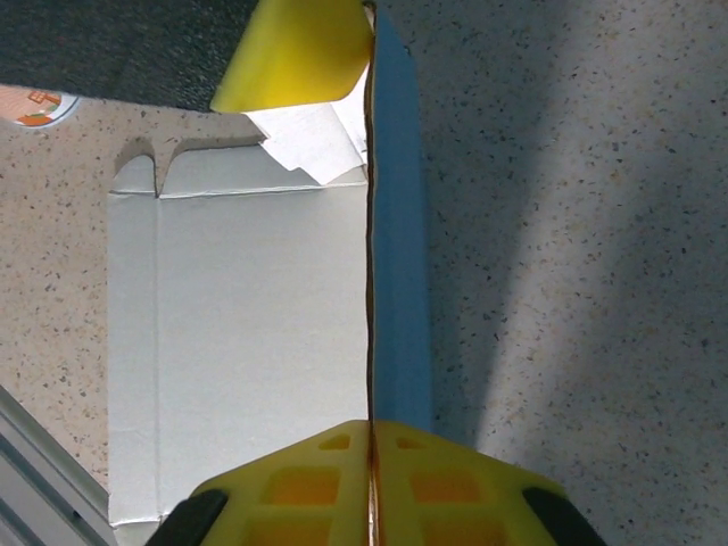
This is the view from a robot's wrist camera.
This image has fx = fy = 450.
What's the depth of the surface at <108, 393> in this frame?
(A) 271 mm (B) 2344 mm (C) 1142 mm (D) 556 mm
(A) 271 mm
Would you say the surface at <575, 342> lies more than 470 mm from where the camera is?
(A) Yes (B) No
(B) No
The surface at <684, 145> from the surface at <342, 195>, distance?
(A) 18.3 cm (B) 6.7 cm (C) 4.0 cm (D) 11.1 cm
(A) 18.3 cm
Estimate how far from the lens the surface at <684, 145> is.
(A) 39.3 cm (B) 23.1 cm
(B) 23.1 cm
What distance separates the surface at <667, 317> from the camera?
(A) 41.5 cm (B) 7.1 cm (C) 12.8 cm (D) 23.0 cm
(D) 23.0 cm
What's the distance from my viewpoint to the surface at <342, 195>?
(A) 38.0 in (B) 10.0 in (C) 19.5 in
(B) 10.0 in
